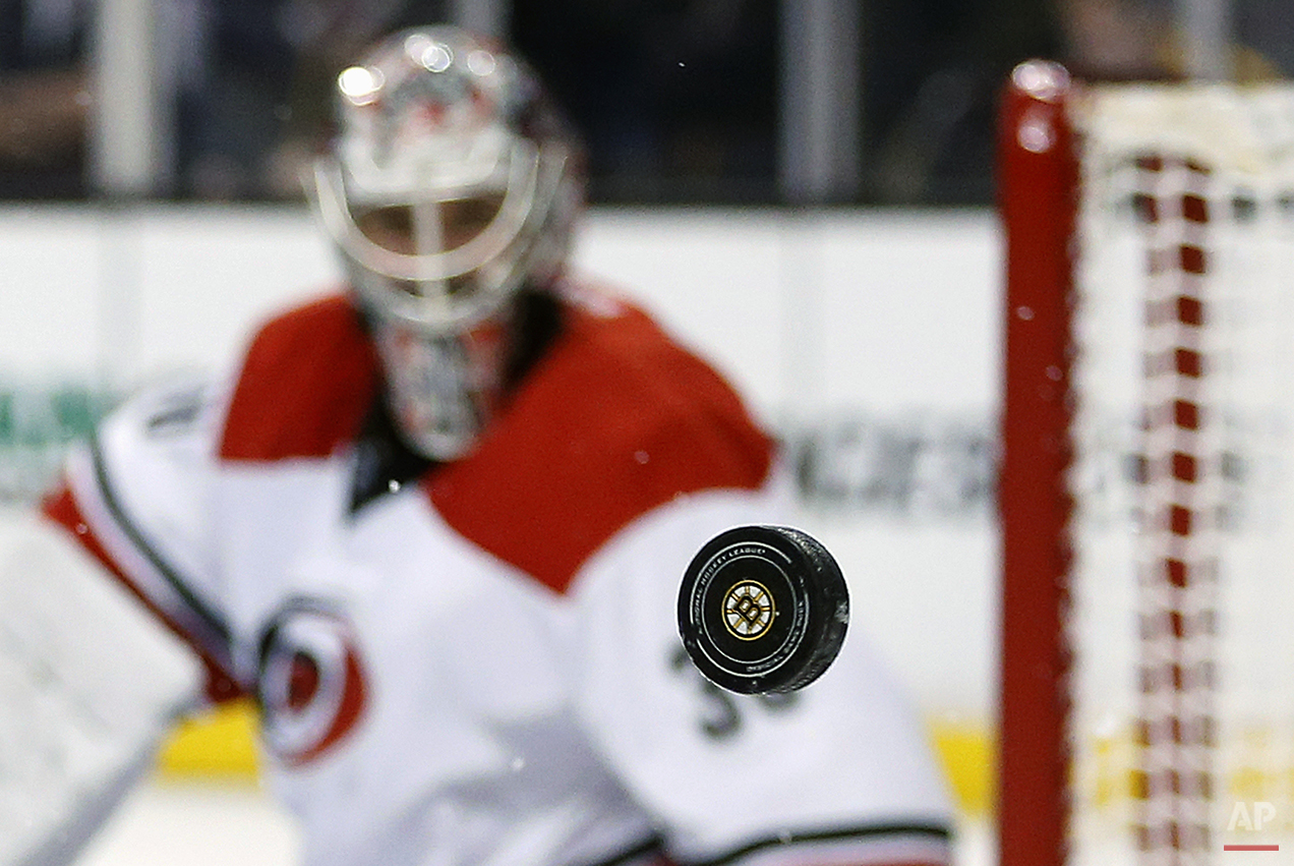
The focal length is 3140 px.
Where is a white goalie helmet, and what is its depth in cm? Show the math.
Position in the image: (447, 217)
Edges: (443, 457), (447, 26)
Size in the image = √((447 - 443)² + (457 - 26)²) = 431 px
Physical size ≈ 36.6 cm
Depth = focal length · physical size / size in the image = 3140 · 36.6 / 431 = 266.6 cm
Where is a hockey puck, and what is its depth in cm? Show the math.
Position in the image: (762, 609)
Edges: (689, 655), (835, 562)
Size in the image = √((835 - 689)² + (655 - 562)²) = 173 px
Physical size ≈ 8.9 cm
Depth = focal length · physical size / size in the image = 3140 · 8.9 / 173 = 161.5 cm
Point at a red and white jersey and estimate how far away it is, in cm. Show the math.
Position in the image: (498, 613)
Edges: (91, 444), (945, 807)
Size in the image = √((945 - 91)² + (807 - 444)²) = 928 px
Physical size ≈ 73.2 cm
Depth = focal length · physical size / size in the image = 3140 · 73.2 / 928 = 247.7 cm
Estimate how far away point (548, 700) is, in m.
2.444
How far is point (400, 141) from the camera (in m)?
2.670
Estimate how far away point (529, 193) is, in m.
2.694
